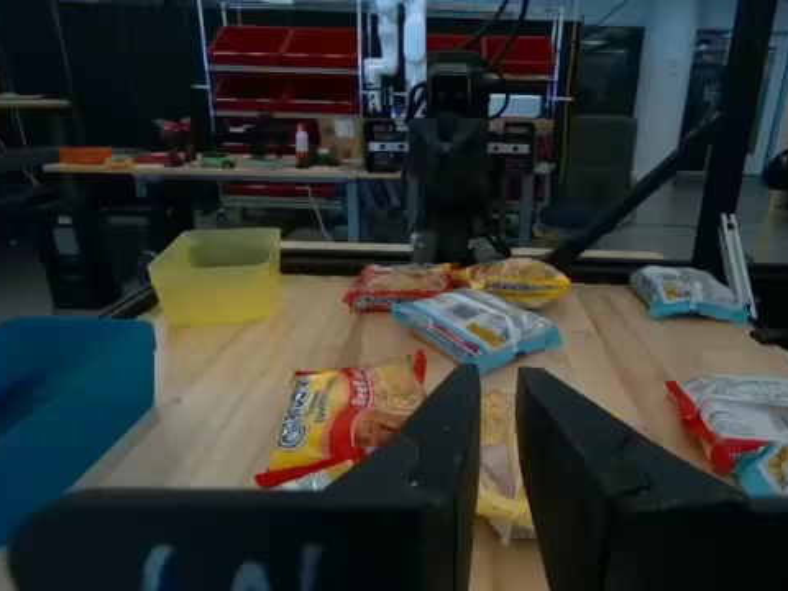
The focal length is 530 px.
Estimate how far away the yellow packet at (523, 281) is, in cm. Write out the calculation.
Real span ≈ 11.5 cm
Edge pixels: (475, 265), (564, 295)
Apparent span = √((564 − 475)² + (295 − 265)²) = 94 px
Depth = focal length × real span / apparent span = 530 × 11.5 / 94 = 64.8 cm
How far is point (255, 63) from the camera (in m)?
3.90
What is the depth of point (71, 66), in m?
3.57
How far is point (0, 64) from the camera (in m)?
3.51
